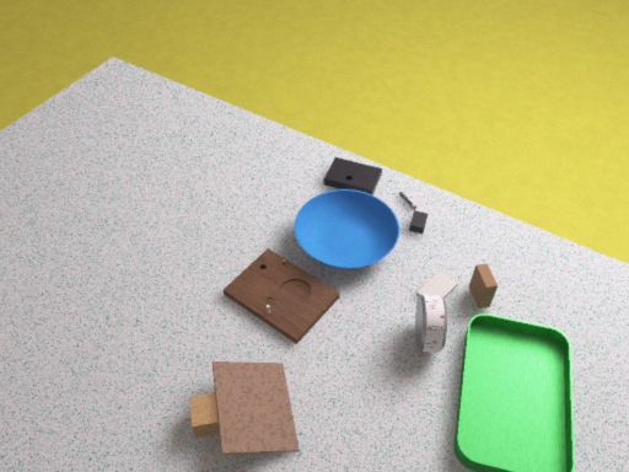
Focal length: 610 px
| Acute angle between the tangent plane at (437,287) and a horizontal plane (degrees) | 0 |
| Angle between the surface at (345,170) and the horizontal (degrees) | 1 |
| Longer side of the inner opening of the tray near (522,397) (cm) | 23.4 |
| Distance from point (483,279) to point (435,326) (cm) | 13.4 |
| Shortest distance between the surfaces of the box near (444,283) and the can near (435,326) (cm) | 2.4 |
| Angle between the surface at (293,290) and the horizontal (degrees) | 0 |
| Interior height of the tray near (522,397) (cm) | 2.6 |
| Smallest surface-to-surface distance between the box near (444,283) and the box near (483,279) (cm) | 1.9 |
